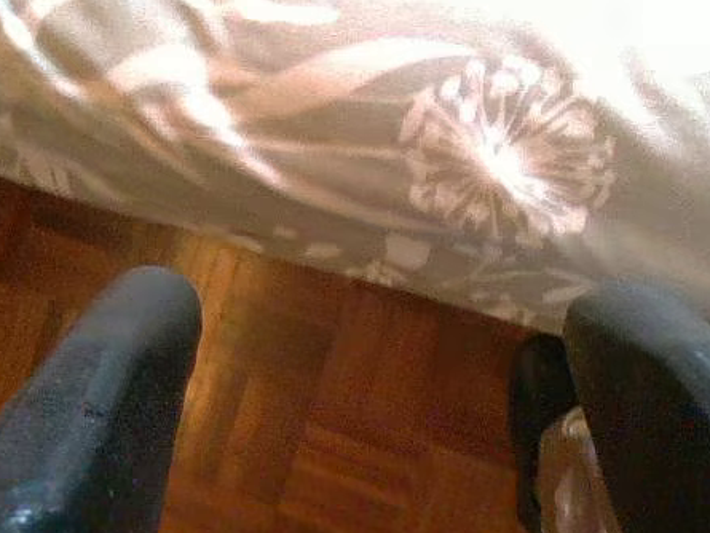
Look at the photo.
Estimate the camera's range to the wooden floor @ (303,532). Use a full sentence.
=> The wooden floor @ (303,532) sits 70.2 centimeters from the camera.
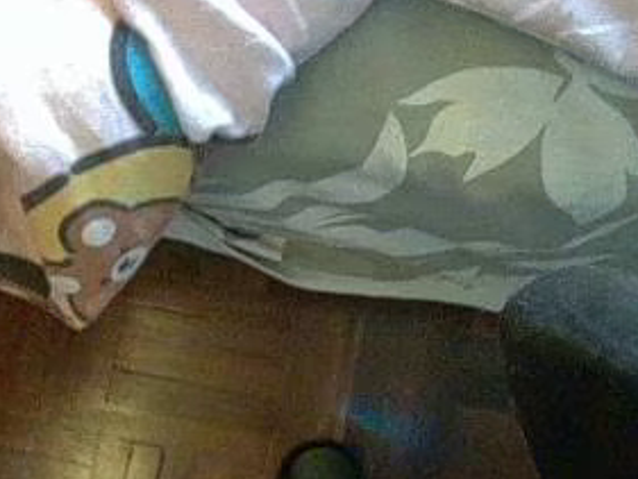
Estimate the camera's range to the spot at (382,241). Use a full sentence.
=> The spot at (382,241) sits 36.9 centimeters from the camera.
